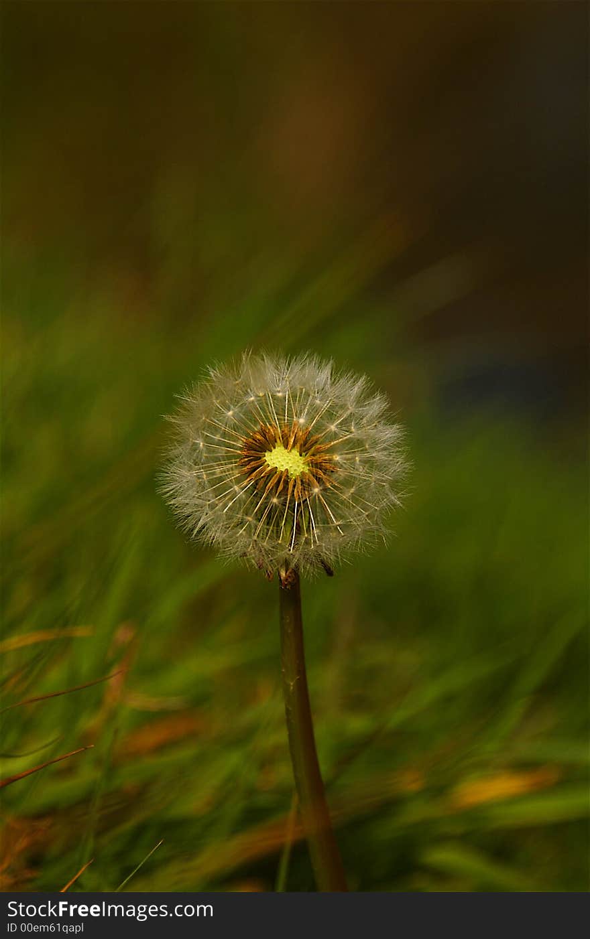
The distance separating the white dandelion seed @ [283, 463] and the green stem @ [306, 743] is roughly 4.5 cm.
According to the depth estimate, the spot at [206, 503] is 20.7 cm from the camera.
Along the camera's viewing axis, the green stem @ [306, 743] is 19.3 cm out.
